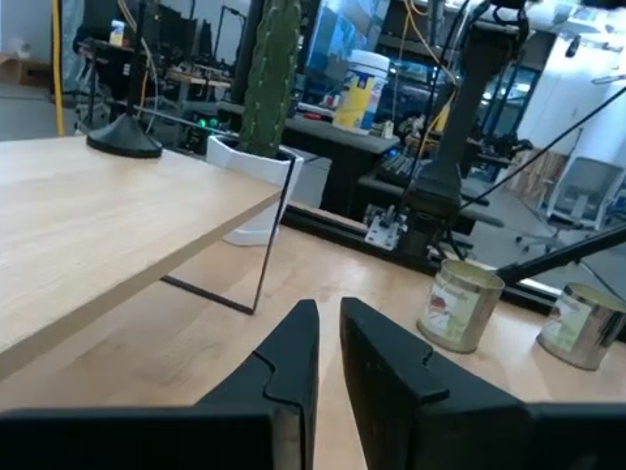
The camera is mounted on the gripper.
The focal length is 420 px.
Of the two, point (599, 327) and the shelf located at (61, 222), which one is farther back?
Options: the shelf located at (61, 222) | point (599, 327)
point (599, 327)
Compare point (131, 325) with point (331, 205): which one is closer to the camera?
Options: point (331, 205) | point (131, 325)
point (131, 325)
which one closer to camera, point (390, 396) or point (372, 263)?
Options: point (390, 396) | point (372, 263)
point (390, 396)
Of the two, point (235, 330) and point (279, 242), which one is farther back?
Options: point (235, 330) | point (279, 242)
point (279, 242)
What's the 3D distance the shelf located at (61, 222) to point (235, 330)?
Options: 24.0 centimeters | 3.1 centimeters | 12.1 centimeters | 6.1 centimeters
24.0 centimeters
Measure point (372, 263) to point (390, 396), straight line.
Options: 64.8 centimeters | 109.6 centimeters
64.8 centimeters
